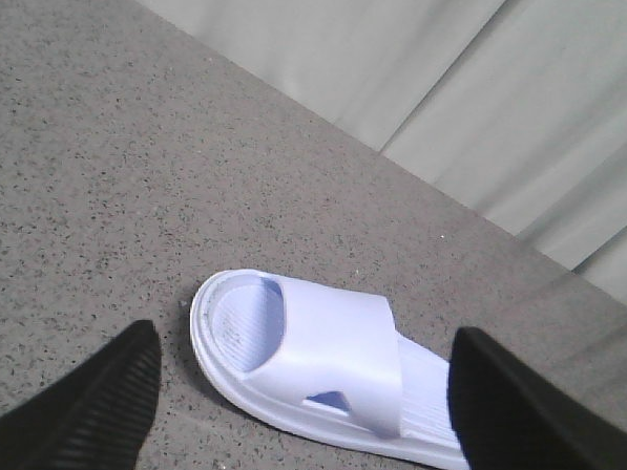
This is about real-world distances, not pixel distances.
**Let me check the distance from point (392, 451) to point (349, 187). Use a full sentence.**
Point (349, 187) lies at a distance from point (392, 451) of about 279 millimeters.

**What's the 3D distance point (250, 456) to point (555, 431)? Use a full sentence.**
The vector from point (250, 456) to point (555, 431) has a length of 237 millimeters.

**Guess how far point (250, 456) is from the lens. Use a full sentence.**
Point (250, 456) appears at a camera distance of 285 millimeters.

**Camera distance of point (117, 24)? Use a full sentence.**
From the viewpoint of this photo, point (117, 24) is 466 millimeters away.

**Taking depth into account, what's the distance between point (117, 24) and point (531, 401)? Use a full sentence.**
Point (117, 24) and point (531, 401) sit about 488 millimeters from each other.

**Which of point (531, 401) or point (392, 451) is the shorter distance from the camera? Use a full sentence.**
Of the two, point (531, 401) and point (392, 451), the one nearest the camera is point (531, 401).

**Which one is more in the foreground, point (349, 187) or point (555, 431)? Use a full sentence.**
Of point (349, 187) and point (555, 431), the lower depth value goes to point (555, 431).

